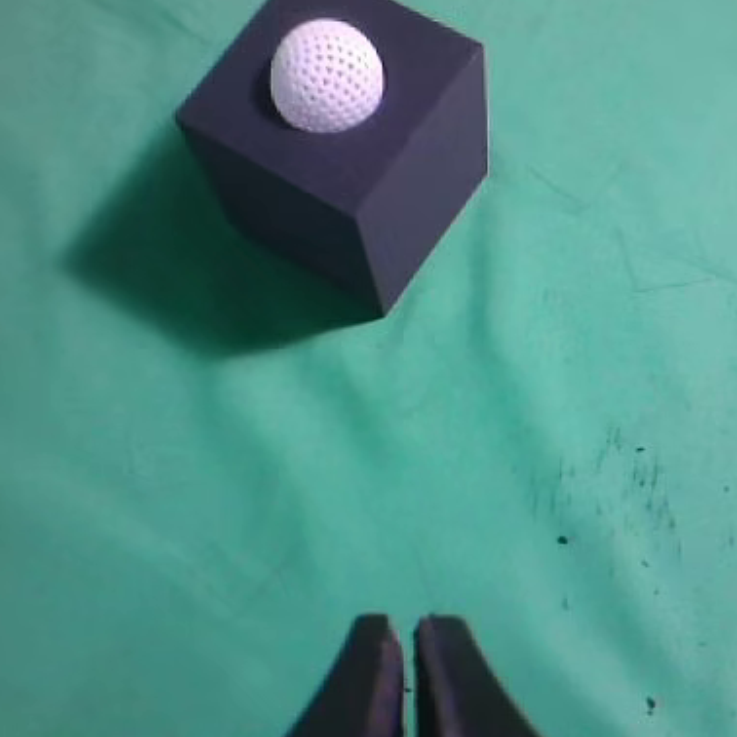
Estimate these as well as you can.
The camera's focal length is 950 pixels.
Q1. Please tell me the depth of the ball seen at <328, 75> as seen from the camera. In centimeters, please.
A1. About 33.1 centimeters from the camera.

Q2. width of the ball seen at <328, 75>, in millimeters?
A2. Roughly 39 millimeters.

